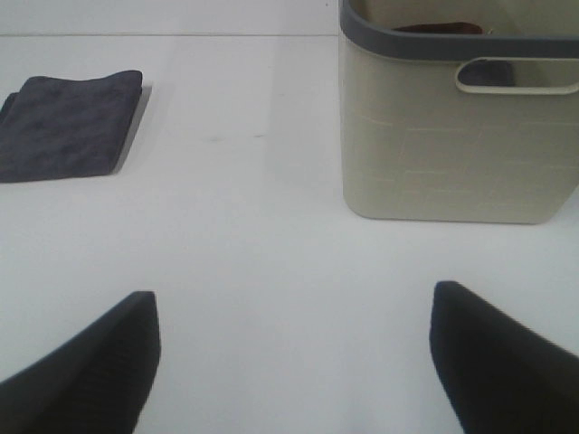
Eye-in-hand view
The z-distance from the camera to the spot at pixel (69, 322) is 39.9 cm.
The z-distance from the camera to the spot at pixel (78, 30) is 72.1 cm.
The z-distance from the camera to the spot at pixel (258, 51) is 67.4 cm.
The z-distance from the camera to the spot at pixel (153, 200) is 49.0 cm.
The z-distance from the camera to the spot at pixel (247, 38) is 69.9 cm.
The z-distance from the camera to the spot at pixel (6, 120) is 54.6 cm.
The range from the camera to the spot at pixel (408, 44) is 30.4 cm.
